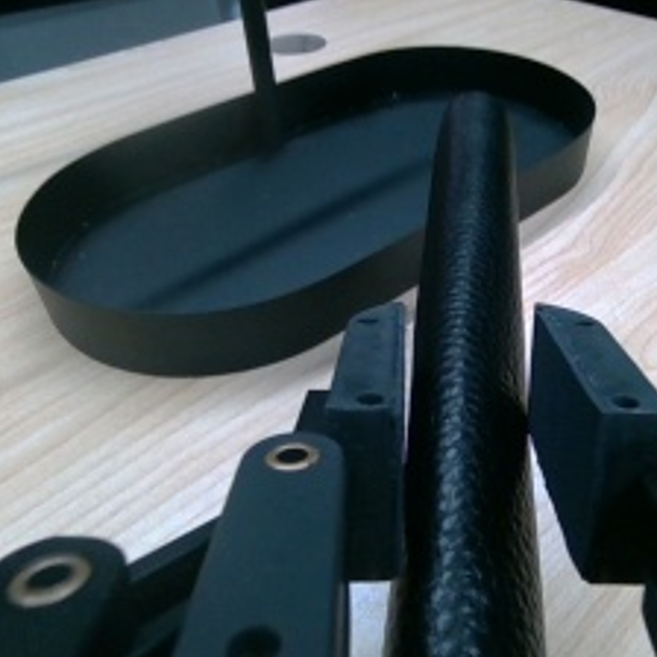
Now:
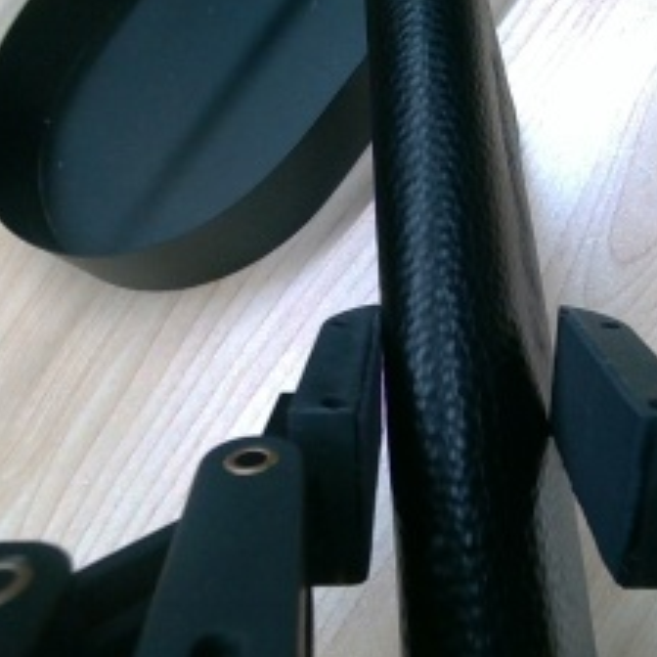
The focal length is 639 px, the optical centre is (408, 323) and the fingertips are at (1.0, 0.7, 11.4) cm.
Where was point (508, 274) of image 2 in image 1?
[513, 327]
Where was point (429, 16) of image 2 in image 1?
[486, 165]
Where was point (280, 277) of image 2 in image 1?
[258, 389]
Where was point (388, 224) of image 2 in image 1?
[433, 264]
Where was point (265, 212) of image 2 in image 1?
[267, 327]
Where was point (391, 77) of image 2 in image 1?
[452, 182]
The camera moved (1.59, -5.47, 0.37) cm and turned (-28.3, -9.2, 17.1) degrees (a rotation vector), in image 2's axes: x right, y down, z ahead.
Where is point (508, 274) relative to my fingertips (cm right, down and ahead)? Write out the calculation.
Match in image 1: (513, 327)
Lens distortion: small
Corrected for the turn = (513, 327) rotated by (28.3, 9.2, -17.1) degrees = (589, -77)
Parallax in y = -77 − 274 = -351 px
Pixels from centre = -77 − 323 = -400 px
Depth = (focal length × move down − pixels from centre × move ahead) / parallax = (639 × (-5.47) − (-400) × 0.37) / (-351) = (-3495.33 − (-148)) / (-351) = -3347.33 / (-351) = 9.5 cm
Right of the camera = (x − centre x) × depth / focal length = (508 − 408) × 9.5 / 639 = 1.5 cm
Down from the camera = (y − centre y) × depth / focal length = (274 − 323) × 9.5 / 639 = -0.7 cm
From the fingertips = (right, down, depth) − fingertips = (1.5, -0.7, 9.5) − (1.0, 0.7, 11.4) = (0.5, -1.4, -1.9) cm
Would closing now pinch that exact spot? no
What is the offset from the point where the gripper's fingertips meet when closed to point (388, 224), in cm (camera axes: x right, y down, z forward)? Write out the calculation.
Match in image 1: (433, 264)
Lens distortion: small
Corrected for the turn = (433, 264) rotated by (28.3, 9.2, -17.1) degrees = (476, -125)
Parallax in y = -125 − 224 = -349 px
Pixels from centre = -125 − 323 = -448 px
Depth = (focal length × move down − pixels from centre × move ahead) / parallax = (639 × (-5.47) − (-448) × 0.37) / (-349) = (-3495.33 − (-165.76)) / (-349) = -3329.57 / (-349) = 9.5 cm
Right of the camera = (x − centre x) × depth / focal length = (388 − 408) × 9.5 / 639 = -0.3 cm
Down from the camera = (y − centre y) × depth / focal length = (224 − 323) × 9.5 / 639 = -1.5 cm
From the fingertips = (right, down, depth) − fingertips = (-0.3, -1.5, 9.5) − (1.0, 0.7, 11.4) = (-1.3, -2.2, -1.9) cm
Would closing now pinch that exact spot? no
